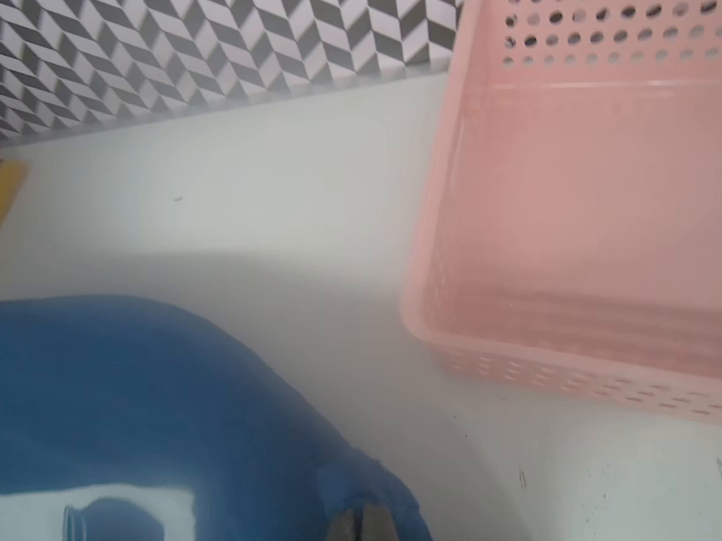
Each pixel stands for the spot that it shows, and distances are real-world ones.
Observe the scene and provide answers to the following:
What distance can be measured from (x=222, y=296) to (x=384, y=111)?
0.209 meters

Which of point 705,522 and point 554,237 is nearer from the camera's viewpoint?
point 705,522

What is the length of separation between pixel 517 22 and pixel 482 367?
0.778 feet

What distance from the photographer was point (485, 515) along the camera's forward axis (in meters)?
0.231

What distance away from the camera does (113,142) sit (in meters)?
0.411

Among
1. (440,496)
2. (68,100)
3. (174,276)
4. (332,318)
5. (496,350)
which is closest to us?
(496,350)

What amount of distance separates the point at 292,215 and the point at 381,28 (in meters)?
0.171

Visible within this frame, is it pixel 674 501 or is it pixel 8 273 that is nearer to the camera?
pixel 674 501

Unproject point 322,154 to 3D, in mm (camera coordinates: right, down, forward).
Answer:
(-36, -95, 365)

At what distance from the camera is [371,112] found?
37.8 cm

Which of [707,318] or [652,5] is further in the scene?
[652,5]

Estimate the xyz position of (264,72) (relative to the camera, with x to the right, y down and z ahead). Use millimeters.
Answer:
(-98, -182, 402)

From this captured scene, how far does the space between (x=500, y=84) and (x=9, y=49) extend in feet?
1.563

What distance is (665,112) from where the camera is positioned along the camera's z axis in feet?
1.067

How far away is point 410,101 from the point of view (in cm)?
37.6

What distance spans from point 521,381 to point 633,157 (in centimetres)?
17.5

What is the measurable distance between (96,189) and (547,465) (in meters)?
0.436

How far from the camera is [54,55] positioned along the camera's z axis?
1.277 feet

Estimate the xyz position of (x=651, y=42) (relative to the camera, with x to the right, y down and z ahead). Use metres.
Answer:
(0.202, -0.150, 0.323)

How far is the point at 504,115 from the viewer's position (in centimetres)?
34.9

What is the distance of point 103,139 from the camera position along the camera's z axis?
41.6 cm

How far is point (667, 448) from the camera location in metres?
0.237

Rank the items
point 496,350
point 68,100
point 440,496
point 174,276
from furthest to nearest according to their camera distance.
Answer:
point 68,100, point 174,276, point 440,496, point 496,350
